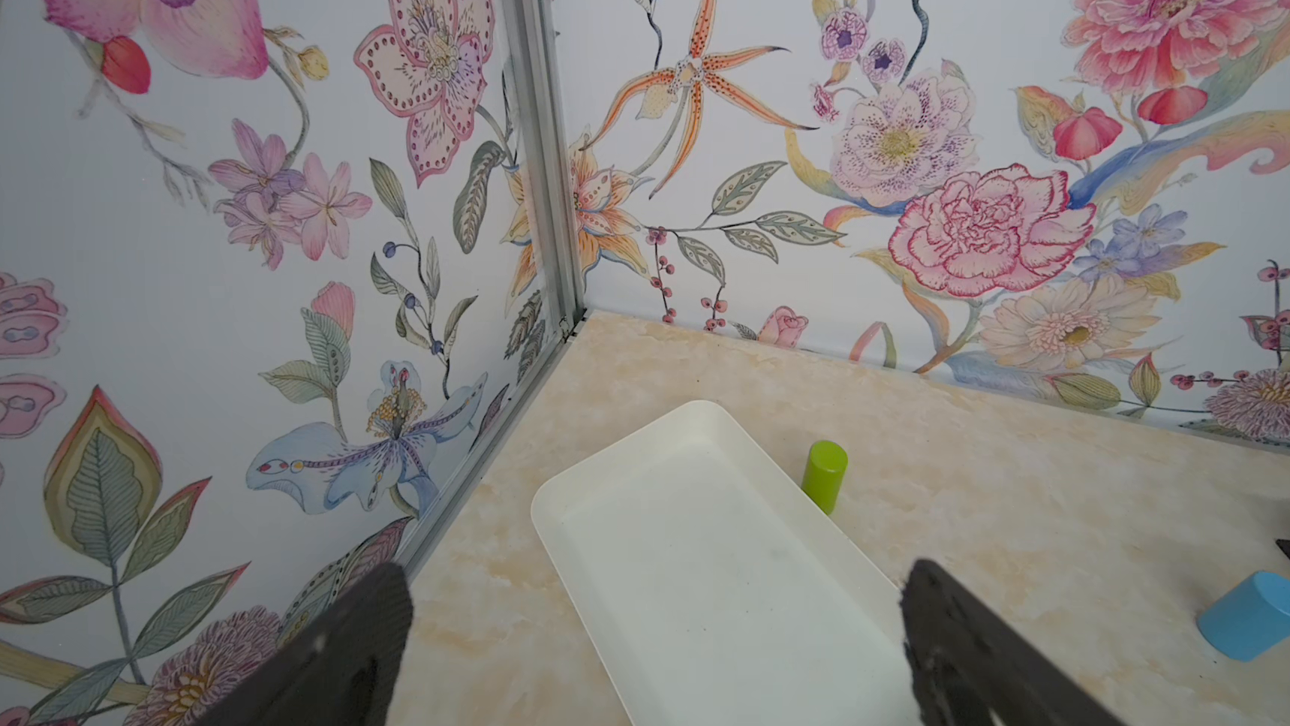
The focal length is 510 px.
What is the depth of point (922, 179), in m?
0.470
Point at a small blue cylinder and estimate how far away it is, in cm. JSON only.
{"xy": [1237, 624], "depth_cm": 33.5}
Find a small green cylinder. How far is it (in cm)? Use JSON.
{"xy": [827, 464], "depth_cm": 39.8}
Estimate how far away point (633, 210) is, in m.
0.586
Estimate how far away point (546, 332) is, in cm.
65.9
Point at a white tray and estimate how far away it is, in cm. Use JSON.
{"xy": [737, 608], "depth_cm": 36.9}
